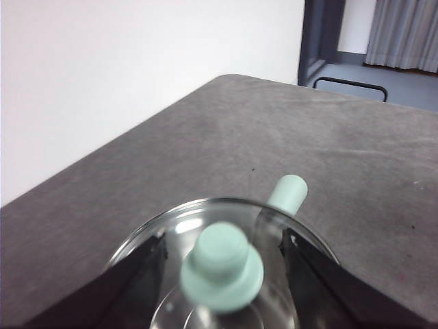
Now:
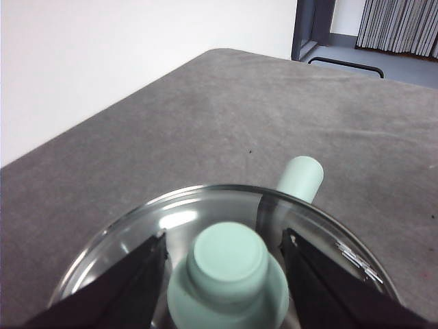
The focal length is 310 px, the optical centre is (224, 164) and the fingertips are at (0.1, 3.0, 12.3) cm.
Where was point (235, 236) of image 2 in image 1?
[226, 231]
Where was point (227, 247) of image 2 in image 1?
[222, 239]
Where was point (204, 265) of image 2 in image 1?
[207, 250]
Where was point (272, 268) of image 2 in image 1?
[251, 253]
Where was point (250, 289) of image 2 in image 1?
[235, 265]
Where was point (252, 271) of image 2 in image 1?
[236, 253]
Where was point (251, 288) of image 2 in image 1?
[236, 264]
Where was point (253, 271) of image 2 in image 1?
[237, 253]
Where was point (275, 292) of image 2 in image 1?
[254, 269]
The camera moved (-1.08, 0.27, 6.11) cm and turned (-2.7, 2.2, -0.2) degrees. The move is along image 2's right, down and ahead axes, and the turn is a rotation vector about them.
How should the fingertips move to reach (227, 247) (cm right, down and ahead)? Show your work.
In image 1: (222, 239)
Lens distortion: small
Without the rotation = (222, 239) rotated by (2.7, -2.2, 0.2) degrees = (210, 224)
Parallax in y = 224 - 247 = -23 px
Pixels from centre = 224 - 164 = 60 px
Depth = (focal length · move down - pixels from centre · move ahead) / parallax = (310 · 0.27 - 60 · 6.11) / (-23) = (83.7 - 366.6) / (-23) = -282.9 / (-23) = 12.3 cm
Right of the camera = (x - centre x) · depth / focal length = (227 - 224) · 12.3 / 310 = 0.1 cm
Down from the camera = (y - centre y) · depth / focal length = (247 - 164) · 12.3 / 310 = 3.3 cm
From the fingertips = (right, down, depth) - fingertips = (0.1, 3.3, 12.3) - (0.1, 3.0, 12.3) = (0.0, 0.3, 0.0) cm
Is that point where the fingertips would close? yes
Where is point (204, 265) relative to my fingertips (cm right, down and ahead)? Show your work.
In image 1: (207, 250)
Lens distortion: small
Without the rotation = (207, 250) rotated by (2.7, -2.2, 0.2) degrees = (195, 235)
Parallax in y = 235 - 265 = -30 px
Pixels from centre = 235 - 164 = 71 px
Depth = (focal length · move down - pixels from centre · move ahead) / parallax = (310 · 0.27 - 71 · 6.11) / (-30) = (83.7 - 433.81) / (-30) = -350.11 / (-30) = 11.7 cm
Right of the camera = (x - centre x) · depth / focal length = (204 - 224) · 11.7 / 310 = -0.8 cm
Down from the camera = (y - centre y) · depth / focal length = (265 - 164) · 11.7 / 310 = 3.8 cm
From the fingertips = (right, down, depth) - fingertips = (-0.8, 3.8, 11.7) - (0.1, 3.0, 12.3) = (-0.9, 0.8, -0.6) cm
Is that point where the fingertips would close? yes
